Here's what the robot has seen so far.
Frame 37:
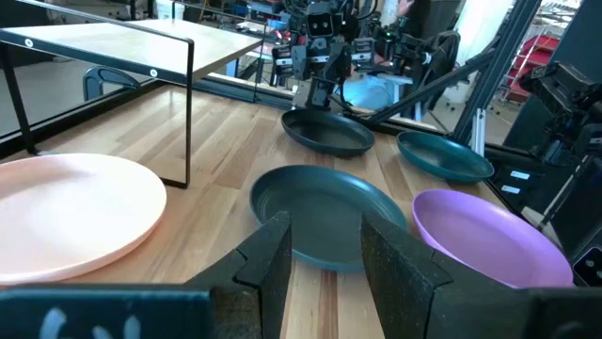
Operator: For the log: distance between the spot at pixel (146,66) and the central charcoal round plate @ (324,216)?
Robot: 265 millimeters.
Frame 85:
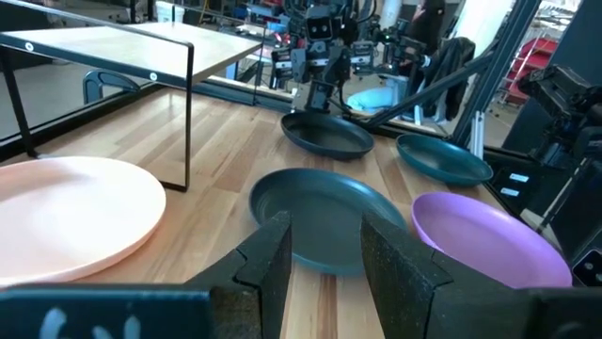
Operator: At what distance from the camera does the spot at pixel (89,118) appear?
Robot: 495 millimeters.
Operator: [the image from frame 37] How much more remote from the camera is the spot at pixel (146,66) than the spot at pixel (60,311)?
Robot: 276 millimeters.
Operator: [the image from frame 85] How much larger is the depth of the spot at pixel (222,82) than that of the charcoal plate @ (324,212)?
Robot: 360 millimeters.
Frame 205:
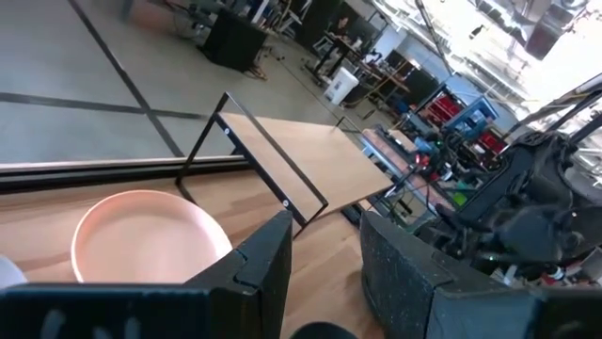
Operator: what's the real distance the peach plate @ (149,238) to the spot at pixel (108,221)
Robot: 51 millimeters.
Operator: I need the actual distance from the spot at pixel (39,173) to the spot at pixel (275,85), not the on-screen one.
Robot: 4322 millimeters.
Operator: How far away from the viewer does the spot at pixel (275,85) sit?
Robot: 4469 millimeters.
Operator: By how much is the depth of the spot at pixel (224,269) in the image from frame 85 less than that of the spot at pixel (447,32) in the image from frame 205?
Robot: 4113 millimeters.
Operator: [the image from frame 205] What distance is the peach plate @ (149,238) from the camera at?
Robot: 382 millimeters.
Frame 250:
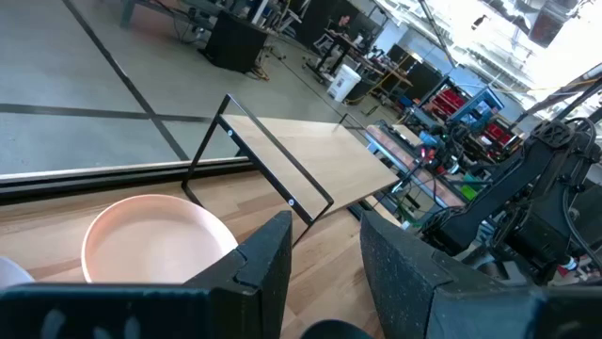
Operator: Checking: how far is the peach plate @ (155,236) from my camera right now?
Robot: 390 millimeters.
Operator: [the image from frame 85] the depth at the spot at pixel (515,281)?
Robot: 368 millimeters.
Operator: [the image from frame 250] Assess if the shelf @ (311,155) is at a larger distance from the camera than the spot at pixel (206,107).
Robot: No.
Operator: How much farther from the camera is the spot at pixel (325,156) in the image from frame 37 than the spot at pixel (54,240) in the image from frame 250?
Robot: 248 millimeters.
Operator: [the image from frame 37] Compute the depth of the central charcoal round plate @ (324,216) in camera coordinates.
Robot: 396 millimeters.
